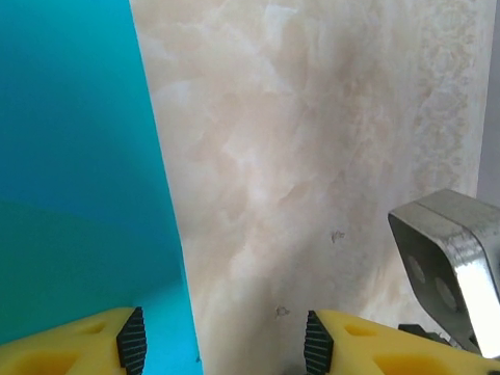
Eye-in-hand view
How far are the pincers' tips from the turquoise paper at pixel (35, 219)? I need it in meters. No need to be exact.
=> About 0.05m.
